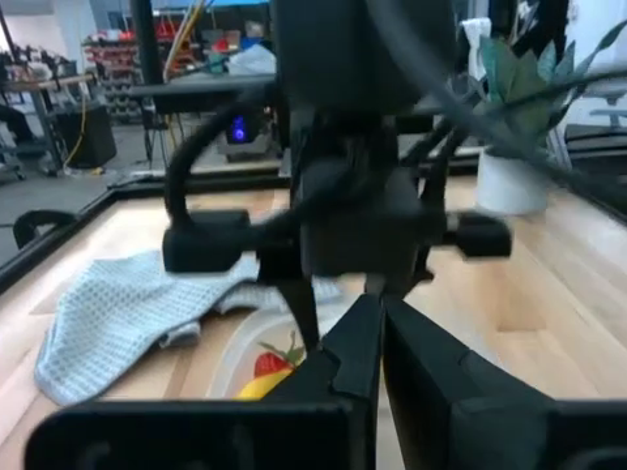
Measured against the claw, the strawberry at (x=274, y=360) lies left.
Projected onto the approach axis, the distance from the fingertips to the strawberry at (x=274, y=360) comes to 0.145m.
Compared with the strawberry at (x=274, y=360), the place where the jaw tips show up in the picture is higher.
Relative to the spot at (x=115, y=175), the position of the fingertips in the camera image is lower.
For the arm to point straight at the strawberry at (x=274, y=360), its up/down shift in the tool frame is 0.121m down.
